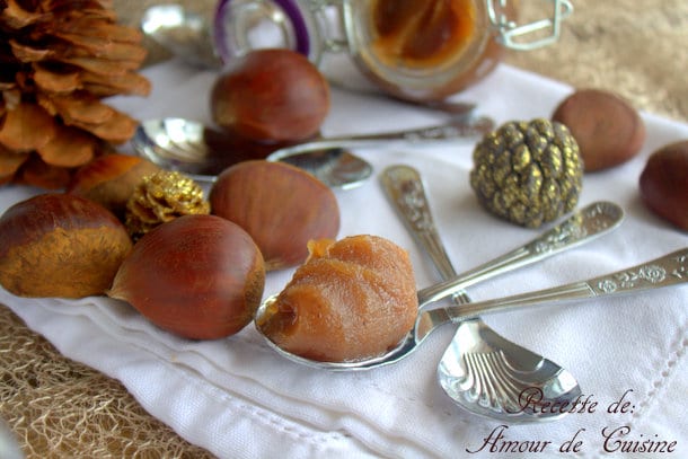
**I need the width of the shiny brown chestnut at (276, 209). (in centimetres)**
~3.3cm

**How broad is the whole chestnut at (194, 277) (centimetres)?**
~3.4cm

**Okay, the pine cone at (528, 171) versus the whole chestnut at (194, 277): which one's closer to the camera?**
the whole chestnut

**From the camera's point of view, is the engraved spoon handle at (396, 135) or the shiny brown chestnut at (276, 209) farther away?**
the engraved spoon handle

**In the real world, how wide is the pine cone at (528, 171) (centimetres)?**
~3.1cm

